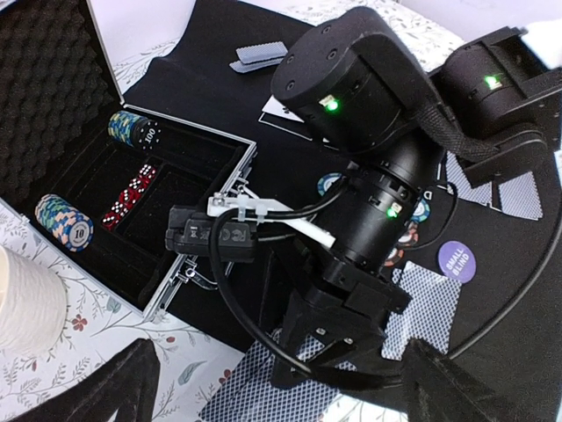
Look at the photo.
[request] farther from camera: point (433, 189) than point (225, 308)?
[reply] Yep
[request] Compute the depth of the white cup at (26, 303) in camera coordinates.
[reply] 18.6 centimeters
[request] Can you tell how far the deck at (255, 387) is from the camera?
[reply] 20.9 centimeters
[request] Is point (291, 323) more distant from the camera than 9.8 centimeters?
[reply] Yep
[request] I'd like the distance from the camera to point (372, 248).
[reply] 16.2 centimeters
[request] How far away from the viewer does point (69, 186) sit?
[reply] 29.6 centimeters
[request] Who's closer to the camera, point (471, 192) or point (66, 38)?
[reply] Point (66, 38)
